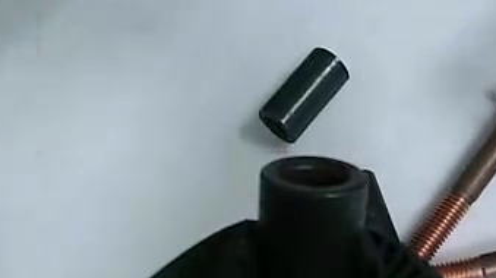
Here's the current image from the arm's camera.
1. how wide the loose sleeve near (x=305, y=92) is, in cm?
About 1.7 centimeters across.
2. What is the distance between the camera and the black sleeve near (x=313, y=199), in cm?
Looks like 11.9 centimeters.
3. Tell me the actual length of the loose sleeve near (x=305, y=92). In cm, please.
That's around 3.8 centimeters.
